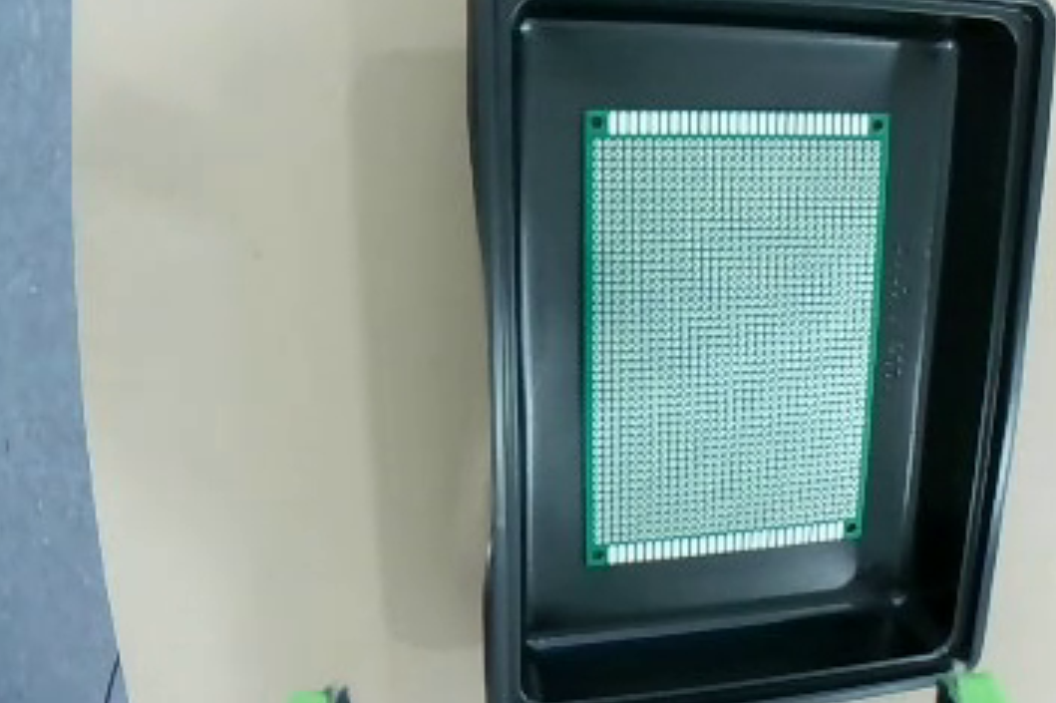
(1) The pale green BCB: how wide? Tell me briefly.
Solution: To fit around the pale green BCB, the fingers should spread 7.8 centimetres.
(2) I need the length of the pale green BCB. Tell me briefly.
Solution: Tip to tip, the pale green BCB measures about 11.7 centimetres.
